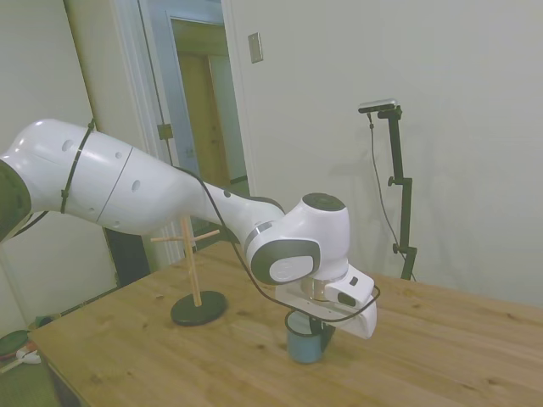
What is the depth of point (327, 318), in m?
0.617
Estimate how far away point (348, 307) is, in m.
0.565
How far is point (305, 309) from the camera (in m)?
0.642
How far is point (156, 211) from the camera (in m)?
0.409
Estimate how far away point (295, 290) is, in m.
0.638
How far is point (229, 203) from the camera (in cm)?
56.9
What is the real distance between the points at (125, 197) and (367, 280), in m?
0.411
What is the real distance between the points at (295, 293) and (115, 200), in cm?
38.7
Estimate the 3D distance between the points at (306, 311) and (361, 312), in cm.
12.2
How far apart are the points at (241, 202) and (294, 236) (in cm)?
12.9
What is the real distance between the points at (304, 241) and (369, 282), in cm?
16.0
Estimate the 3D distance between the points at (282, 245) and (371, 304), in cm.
20.3
